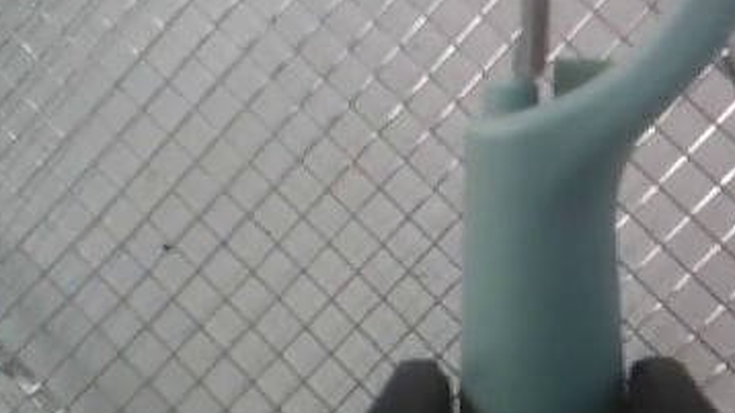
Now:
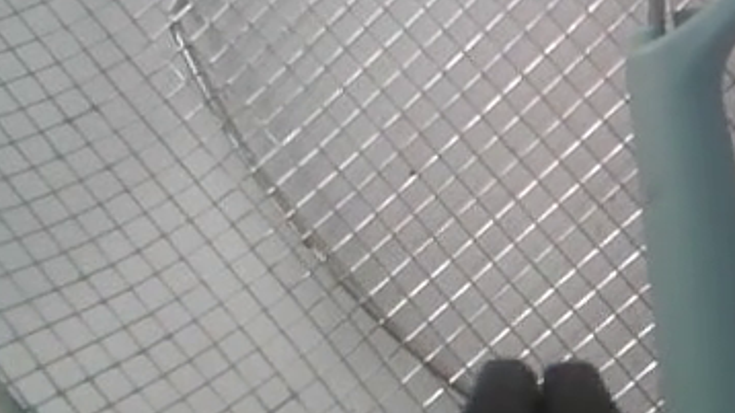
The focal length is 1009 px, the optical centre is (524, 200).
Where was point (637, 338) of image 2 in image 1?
out of view
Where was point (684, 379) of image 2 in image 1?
out of view
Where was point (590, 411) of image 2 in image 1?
on the gripper
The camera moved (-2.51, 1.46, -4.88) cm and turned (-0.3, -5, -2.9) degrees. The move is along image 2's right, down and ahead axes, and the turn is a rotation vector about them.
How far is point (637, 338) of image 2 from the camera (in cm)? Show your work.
In image 1: out of view, so can't triangulate
Estimated depth ≈ 21.0 cm
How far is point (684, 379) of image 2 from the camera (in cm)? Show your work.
In image 1: out of view, so can't triangulate
Estimated depth ≈ 19.0 cm
